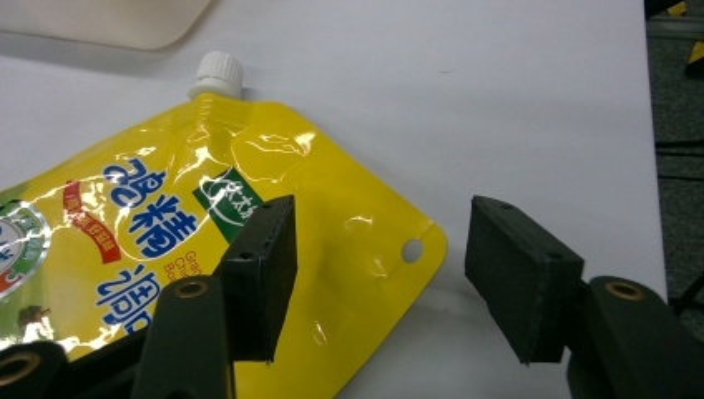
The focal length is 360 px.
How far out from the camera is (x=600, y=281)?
0.066m

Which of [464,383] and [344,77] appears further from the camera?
[344,77]

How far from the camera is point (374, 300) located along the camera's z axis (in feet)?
0.358

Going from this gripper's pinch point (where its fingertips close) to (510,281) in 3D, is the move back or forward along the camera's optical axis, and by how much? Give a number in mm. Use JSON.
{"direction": "back", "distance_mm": 36}

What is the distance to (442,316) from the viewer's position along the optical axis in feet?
0.375

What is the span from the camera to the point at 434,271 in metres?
0.110

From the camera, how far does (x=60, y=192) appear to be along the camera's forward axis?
0.140 metres

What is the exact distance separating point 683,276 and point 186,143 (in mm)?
845

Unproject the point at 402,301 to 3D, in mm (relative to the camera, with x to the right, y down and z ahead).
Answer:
(15, 31, 109)

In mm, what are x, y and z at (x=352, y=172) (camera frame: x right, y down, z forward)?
(1, -10, 133)

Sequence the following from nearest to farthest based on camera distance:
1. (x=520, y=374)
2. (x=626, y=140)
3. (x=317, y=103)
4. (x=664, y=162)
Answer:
(x=520, y=374) → (x=626, y=140) → (x=317, y=103) → (x=664, y=162)

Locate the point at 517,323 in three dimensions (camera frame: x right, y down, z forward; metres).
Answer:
(0.034, 0.026, 0.074)

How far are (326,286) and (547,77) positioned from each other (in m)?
0.126

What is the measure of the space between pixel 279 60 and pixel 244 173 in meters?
0.073

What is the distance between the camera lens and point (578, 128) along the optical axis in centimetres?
13.7

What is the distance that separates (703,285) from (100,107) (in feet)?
2.913

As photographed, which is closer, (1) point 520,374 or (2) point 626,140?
(1) point 520,374

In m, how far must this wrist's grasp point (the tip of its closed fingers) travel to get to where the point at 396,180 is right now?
0.032

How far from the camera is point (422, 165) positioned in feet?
0.461

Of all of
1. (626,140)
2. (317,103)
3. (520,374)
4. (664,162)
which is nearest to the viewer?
(520,374)

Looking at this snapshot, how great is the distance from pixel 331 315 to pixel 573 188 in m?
0.094

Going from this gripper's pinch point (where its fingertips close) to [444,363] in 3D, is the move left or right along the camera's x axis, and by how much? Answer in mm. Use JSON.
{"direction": "right", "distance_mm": 19}

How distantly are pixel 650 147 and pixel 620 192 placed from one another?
0.077ft

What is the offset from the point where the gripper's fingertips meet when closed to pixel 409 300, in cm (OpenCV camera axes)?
(0.9, 2.4, -0.4)

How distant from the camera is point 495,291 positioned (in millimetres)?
83

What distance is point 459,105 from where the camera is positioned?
0.152 metres

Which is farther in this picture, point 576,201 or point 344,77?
point 344,77
